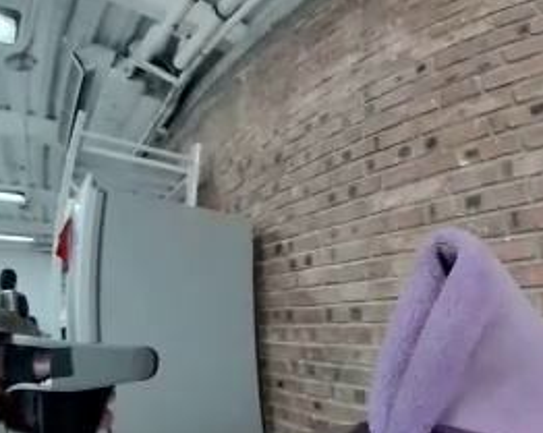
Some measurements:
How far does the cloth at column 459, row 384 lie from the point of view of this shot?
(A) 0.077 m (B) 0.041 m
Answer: (A) 0.077 m
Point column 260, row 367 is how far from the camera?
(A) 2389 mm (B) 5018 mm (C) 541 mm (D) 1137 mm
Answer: (D) 1137 mm
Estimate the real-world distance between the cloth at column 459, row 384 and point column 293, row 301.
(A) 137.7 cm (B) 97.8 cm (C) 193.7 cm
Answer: (B) 97.8 cm
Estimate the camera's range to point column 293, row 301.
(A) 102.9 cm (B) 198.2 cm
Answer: (A) 102.9 cm
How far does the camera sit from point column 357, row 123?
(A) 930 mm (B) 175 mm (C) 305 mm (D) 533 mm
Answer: (A) 930 mm
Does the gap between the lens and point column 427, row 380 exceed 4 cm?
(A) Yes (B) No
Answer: (A) Yes
